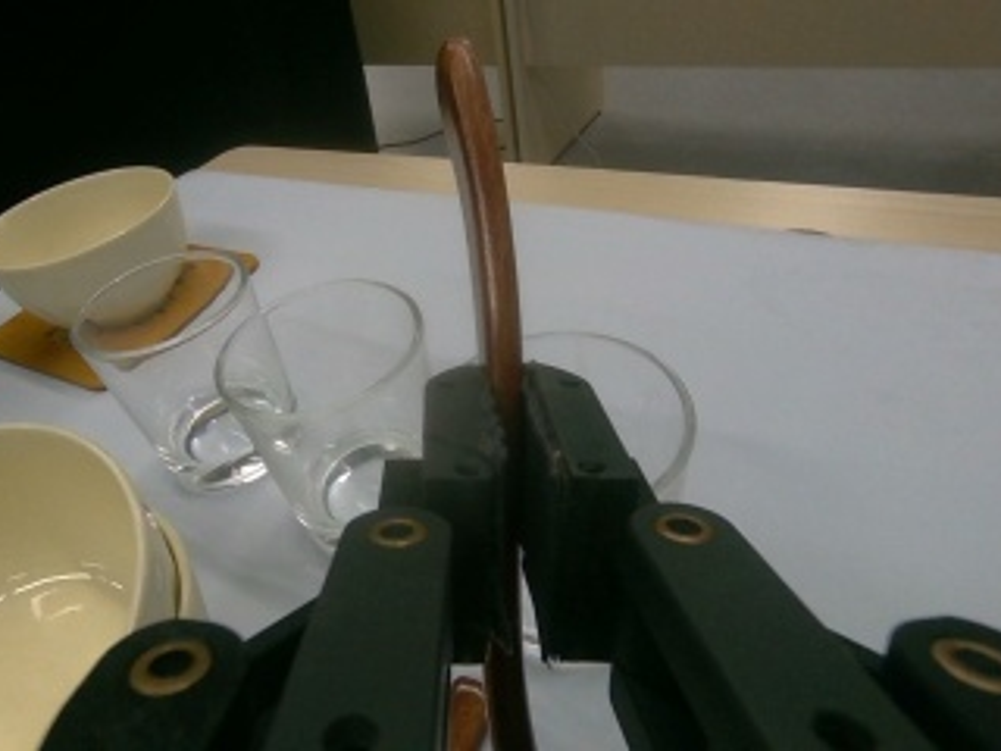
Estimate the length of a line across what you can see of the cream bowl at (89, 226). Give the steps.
True size ~ 11.8 cm
Opposite edges: (3, 290), (174, 179)
Size in pixels = sqrt((174 - 3)**2 + (290 - 179)**2) = 204 px
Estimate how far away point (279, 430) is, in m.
0.213
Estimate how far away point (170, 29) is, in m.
1.183
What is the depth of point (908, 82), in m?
2.020
